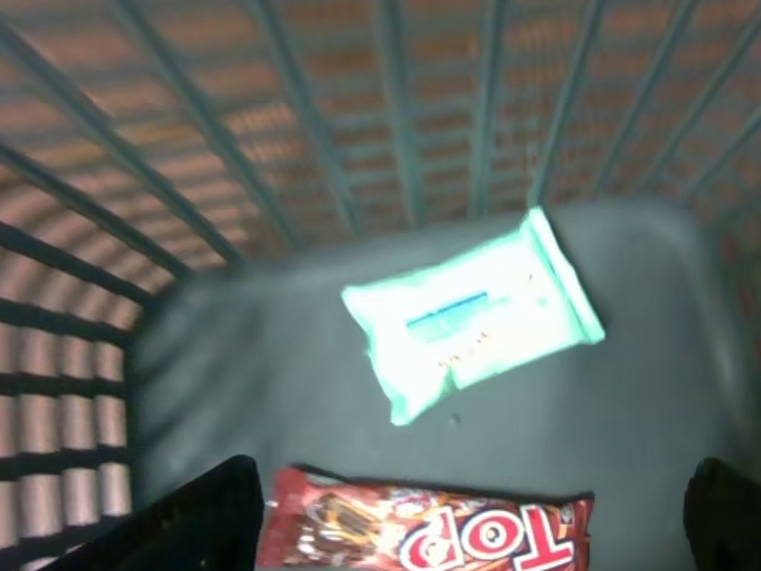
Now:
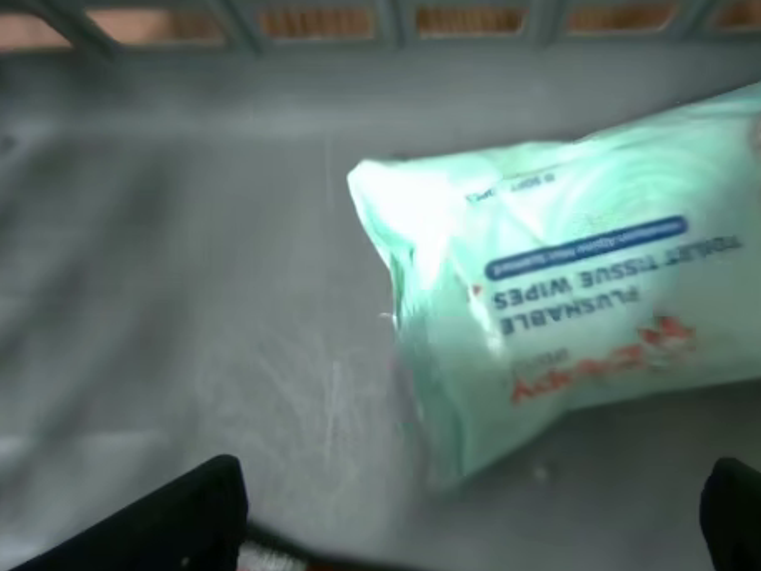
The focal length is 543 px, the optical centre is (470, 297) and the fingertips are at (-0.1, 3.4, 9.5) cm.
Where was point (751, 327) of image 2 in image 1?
[524, 333]
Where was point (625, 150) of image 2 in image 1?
[458, 265]
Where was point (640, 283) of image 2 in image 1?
[471, 321]
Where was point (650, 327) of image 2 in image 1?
[478, 338]
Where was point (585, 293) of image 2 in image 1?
[447, 327]
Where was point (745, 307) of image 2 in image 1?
[519, 325]
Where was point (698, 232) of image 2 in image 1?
[492, 296]
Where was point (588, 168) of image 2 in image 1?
[443, 275]
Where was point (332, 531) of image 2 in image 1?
[351, 464]
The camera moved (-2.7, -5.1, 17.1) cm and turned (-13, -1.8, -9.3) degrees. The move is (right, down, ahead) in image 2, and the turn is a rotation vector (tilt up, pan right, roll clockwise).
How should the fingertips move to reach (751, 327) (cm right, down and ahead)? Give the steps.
Match in image 1: (524, 333)
Lens distortion: small
Without the rotation = (524, 333) rotated by (13, 1.8, 9.3) degrees = (545, 219)
Parallax in x = 545 - 751 = -206 px
Pixels from centre = 545 - 470 = 75 px
Depth = (focal length * move right - pixels from centre * move ahead) / parallax = (543 * (-2.7) - 75 * 17.1) / (-206) = (-1466.1 - 1282.5) / (-206) = -2748.6 / (-206) = 13.3 cm
Right of the camera = (x - centre x) * depth / focal length = (751 - 470) * 13.3 / 543 = 6.9 cm
Down from the camera = (y - centre y) * depth / focal length = (327 - 297) * 13.3 / 543 = 0.7 cm
Offset = (right, down, depth) - fingertips = (6.9, 0.7, 13.3) - (-0.1, 3.4, 9.5) = (7.0, -2.7, 3.8) cm
Between the fingers? no
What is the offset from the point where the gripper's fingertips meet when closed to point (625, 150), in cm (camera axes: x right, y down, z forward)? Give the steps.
Match in image 1: (458, 265)
Lens distortion: small
Without the rotation = (458, 265) rotated by (13, 1.8, 9.3) degrees = (491, 138)
Parallax in x = 491 - 625 = -134 px
Pixels from centre = 491 - 470 = 21 px
Depth = (focal length * move right - pixels from centre * move ahead) / parallax = (543 * (-2.7) - 21 * 17.1) / (-134) = (-1466.1 - 359.1) / (-134) = -1825.2 / (-134) = 13.6 cm
Right of the camera = (x - centre x) * depth / focal length = (625 - 470) * 13.6 / 543 = 3.9 cm
Down from the camera = (y - centre y) * depth / focal length = (150 - 297) * 13.6 / 543 = -3.7 cm
Offset = (right, down, depth) - fingertips = (3.9, -3.7, 13.6) - (-0.1, 3.4, 9.5) = (4.0, -7.1, 4.1) cm
Between the fingers? no
